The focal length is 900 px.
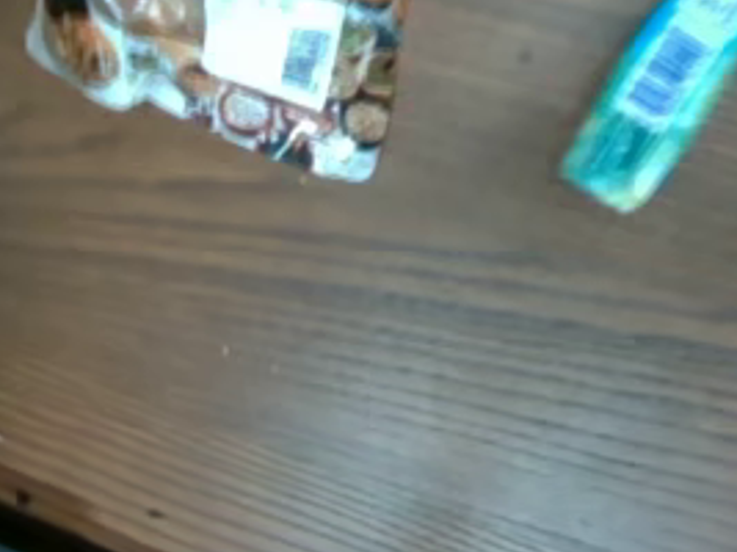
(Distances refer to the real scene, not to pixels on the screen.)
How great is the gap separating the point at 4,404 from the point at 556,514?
10.45 inches

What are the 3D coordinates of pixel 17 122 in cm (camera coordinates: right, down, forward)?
(-15.5, -6.8, 39.1)

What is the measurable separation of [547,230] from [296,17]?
120mm

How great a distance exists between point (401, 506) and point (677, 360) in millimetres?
131

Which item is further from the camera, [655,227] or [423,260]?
[423,260]

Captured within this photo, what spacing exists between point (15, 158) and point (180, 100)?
0.353 ft

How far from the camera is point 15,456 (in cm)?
44.7

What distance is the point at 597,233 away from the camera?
0.328 metres

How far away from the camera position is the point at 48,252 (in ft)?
1.333

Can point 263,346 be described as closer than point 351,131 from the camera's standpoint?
No

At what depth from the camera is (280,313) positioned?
37.8cm

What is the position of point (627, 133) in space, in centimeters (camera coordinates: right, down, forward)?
(7.8, -4.3, 26.6)

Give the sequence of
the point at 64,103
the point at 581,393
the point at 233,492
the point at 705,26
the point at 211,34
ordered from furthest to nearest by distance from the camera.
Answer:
1. the point at 233,492
2. the point at 64,103
3. the point at 581,393
4. the point at 211,34
5. the point at 705,26

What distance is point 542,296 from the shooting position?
34.1 cm

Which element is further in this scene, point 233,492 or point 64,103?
point 233,492

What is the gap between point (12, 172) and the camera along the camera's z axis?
0.400 metres

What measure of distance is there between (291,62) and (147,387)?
0.172 m

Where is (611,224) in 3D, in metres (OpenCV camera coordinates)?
(0.088, -0.019, 0.325)

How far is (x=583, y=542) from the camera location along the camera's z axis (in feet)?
1.195

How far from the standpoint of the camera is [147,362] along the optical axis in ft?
1.331

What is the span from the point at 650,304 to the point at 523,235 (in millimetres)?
52

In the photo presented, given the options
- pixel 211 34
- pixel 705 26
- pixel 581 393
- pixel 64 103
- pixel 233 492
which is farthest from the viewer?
pixel 233 492

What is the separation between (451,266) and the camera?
34.9 cm
